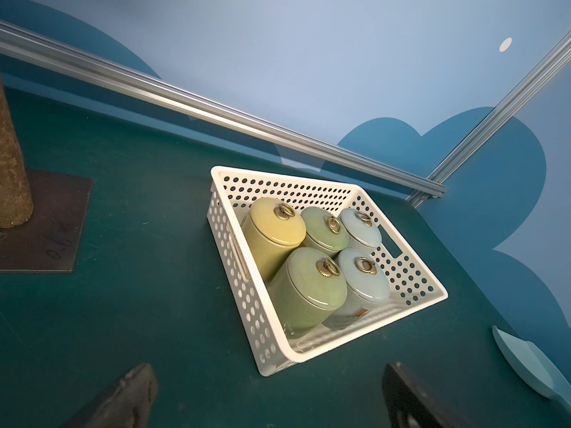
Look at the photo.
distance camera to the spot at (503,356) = 19.4 in
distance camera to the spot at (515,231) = 25.5 in
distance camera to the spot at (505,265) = 25.6 in
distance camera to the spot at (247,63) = 18.0 in
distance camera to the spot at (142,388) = 3.1 in
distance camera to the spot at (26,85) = 14.3 in
